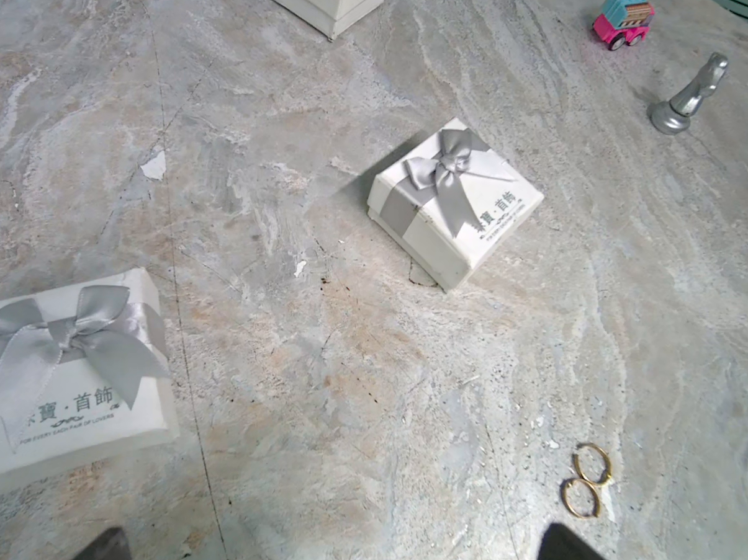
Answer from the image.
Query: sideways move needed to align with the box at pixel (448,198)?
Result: right 2.5 in
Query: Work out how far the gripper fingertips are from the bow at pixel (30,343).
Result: 6.0 in
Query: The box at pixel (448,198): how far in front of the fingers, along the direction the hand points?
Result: 6.9 in
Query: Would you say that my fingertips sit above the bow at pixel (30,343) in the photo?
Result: no
